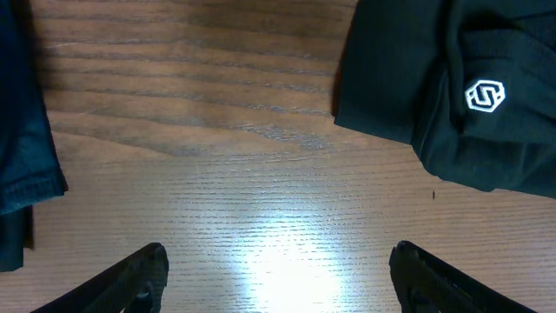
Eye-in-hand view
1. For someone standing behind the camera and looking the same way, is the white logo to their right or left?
Right.
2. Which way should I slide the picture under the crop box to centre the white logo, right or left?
Left.
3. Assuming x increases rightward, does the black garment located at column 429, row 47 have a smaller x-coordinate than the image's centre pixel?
No.
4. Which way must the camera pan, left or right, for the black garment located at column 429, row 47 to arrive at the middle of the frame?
Right.
